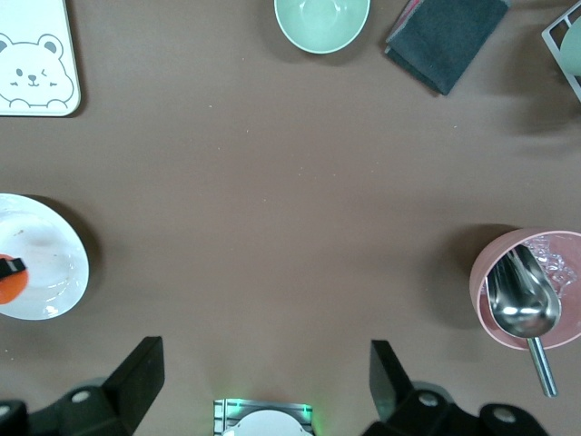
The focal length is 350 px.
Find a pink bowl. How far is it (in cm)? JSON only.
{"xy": [566, 242], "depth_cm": 55.0}
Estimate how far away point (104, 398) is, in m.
0.109
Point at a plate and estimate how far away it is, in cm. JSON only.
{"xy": [37, 235], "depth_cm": 58.1}
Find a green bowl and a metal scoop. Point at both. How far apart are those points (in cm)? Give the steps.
Green bowl: pixel (320, 26), depth ~ 49.3 cm
Metal scoop: pixel (525, 303), depth ~ 53.4 cm
Difference across the image ~ 51.3 cm
Depth difference = 53.4 - 49.3 = 4.1 cm
Distance = sqrt(difference across the image**2 + depth difference**2) = sqrt(51.3**2 + 4.1**2) = 51.5 cm
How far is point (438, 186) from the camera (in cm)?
56.6
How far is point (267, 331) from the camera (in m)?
0.646
